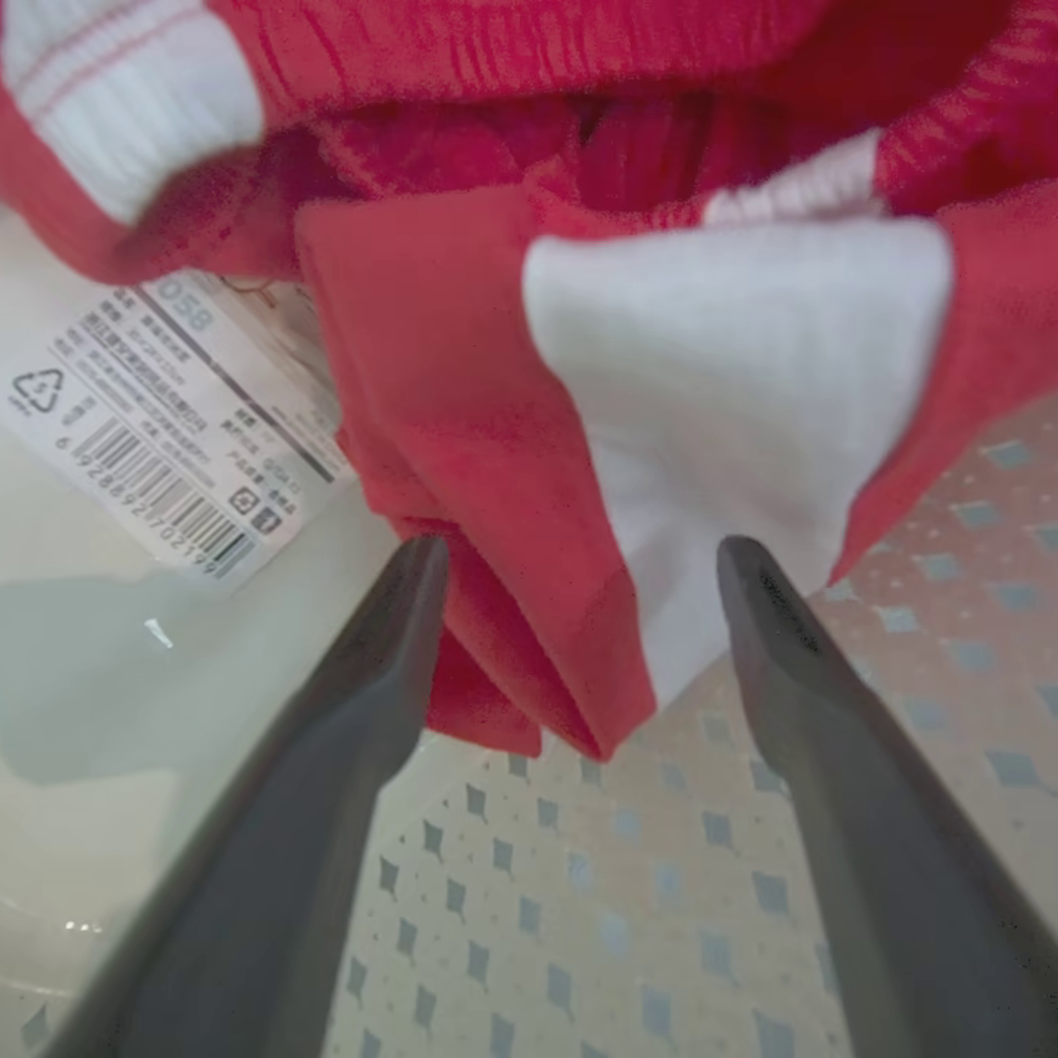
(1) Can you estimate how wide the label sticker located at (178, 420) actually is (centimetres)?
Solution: about 6.4 cm
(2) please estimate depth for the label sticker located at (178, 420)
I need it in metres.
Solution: about 0.157 m
